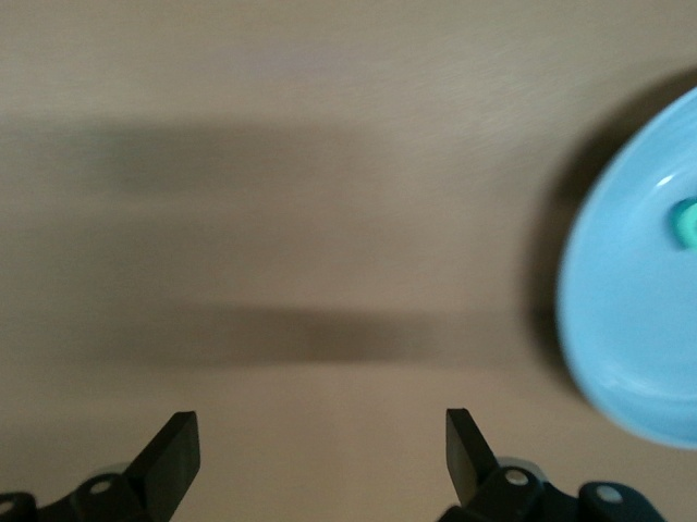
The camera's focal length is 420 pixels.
Not the pixel distance, the real one: how far is the point at column 601, row 146 from the point at column 166, row 87? (Unit: cm) Leave out the unit.
=> 20.4
closer one? the point at column 245, row 77 / the point at column 129, row 448
=> point at column 245, row 77
Estimate depth: the point at column 108, row 32. (Unit: cm) Leave out the unit.
=> 17.8
Which object lies further away from the lens, the point at column 601, row 146 or the point at column 288, row 440?
=> point at column 288, row 440
What depth does the camera see the point at column 15, row 255 at? (Unit: cm) Leave out the unit.
=> 20.3
